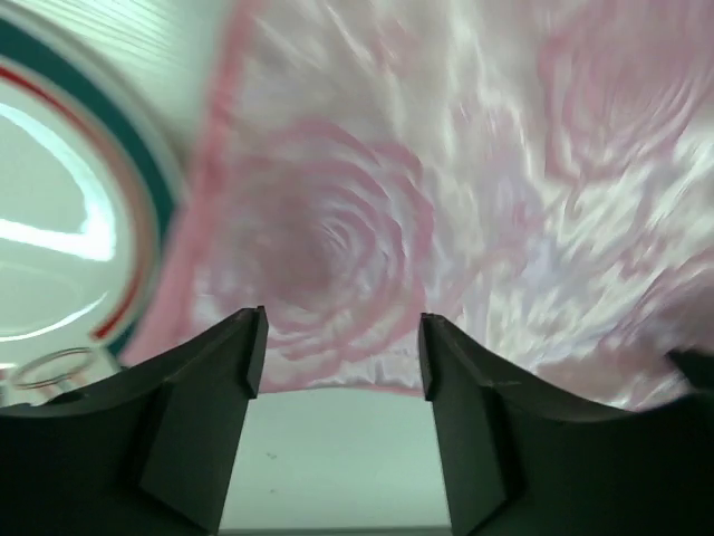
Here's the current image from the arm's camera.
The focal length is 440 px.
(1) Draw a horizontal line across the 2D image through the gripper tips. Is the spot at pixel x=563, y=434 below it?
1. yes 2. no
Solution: 1
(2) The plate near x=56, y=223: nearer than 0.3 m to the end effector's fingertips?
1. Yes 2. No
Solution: 1
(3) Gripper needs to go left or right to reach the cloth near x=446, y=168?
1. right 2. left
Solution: 1
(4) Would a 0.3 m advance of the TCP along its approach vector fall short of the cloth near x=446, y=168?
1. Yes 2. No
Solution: 2
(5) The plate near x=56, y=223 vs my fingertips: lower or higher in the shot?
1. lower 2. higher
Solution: 2
